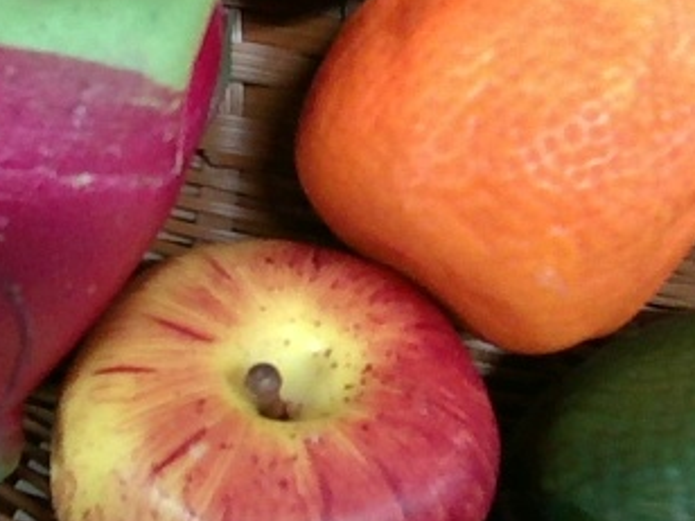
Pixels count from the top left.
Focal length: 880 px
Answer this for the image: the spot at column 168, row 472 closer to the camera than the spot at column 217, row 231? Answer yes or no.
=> yes
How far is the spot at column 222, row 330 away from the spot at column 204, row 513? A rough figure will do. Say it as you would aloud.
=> twenty-eight millimetres
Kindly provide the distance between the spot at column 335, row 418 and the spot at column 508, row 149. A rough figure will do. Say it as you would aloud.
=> forty-six millimetres
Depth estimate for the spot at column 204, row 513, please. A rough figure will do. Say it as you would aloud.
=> one hundred nineteen millimetres
